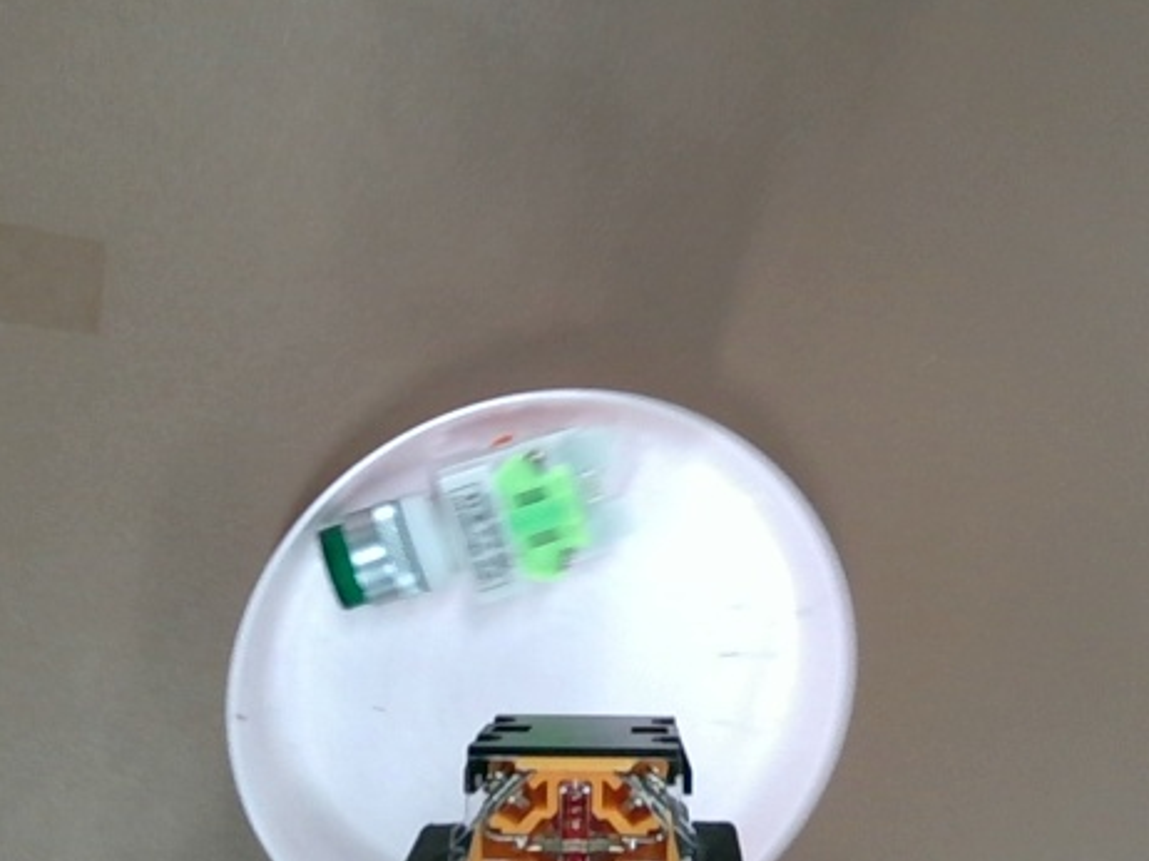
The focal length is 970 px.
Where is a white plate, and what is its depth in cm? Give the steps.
Location: (712, 620)
Edges: (229, 680), (852, 612)
Apparent size = sqrt((852 - 229)**2 + (680 - 612)**2) = 627 px
Real size ~ 18.6 cm
Distance = focal length * real size / apparent size = 970 * 18.6 / 627 = 28.8 cm
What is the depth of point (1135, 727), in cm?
37.6
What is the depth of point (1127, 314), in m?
0.332
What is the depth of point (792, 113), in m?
0.284
